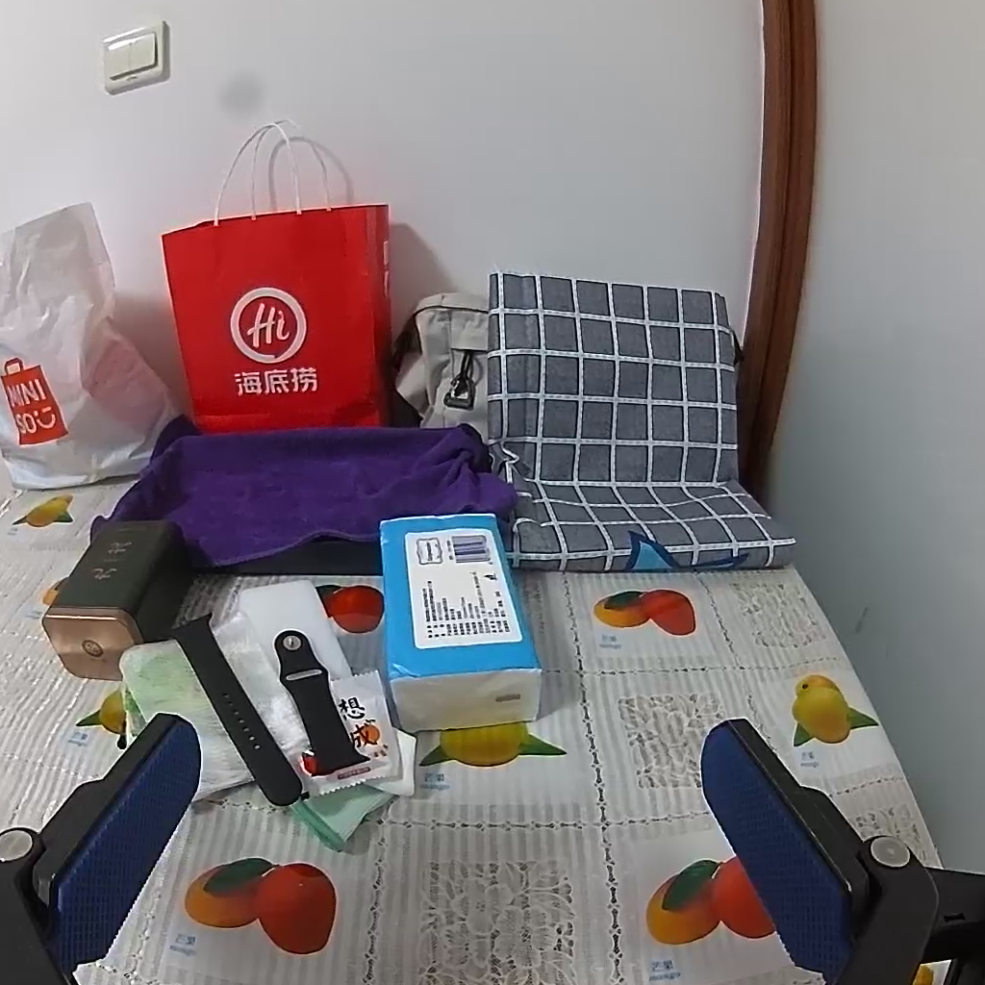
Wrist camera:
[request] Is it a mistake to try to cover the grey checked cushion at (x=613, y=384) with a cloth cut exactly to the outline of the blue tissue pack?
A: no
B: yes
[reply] B
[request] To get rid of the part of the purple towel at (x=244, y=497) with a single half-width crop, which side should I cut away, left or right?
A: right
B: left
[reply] B
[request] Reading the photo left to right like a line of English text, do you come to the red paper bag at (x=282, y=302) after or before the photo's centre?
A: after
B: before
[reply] B
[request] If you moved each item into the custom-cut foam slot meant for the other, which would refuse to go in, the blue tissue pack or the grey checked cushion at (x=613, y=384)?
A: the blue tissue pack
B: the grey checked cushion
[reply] B
